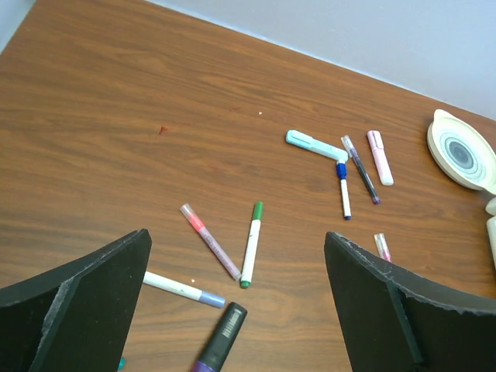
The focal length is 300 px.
> gripper to the pen near (187, 209): go left or go right?
left
> Please report the distance between the fingertips and the small blue cap near (209, 298).
approx. 23.8cm
> What advance is still needed to bring the fingertips level with the green cap near (259, 205)?
approx. 19.3cm
> What forward advance puts the fingertips level with the pen near (187, 209)?
approx. 16.6cm
> With respect to the gripper, is the green cap near (259, 205) located on the left or on the right?
right
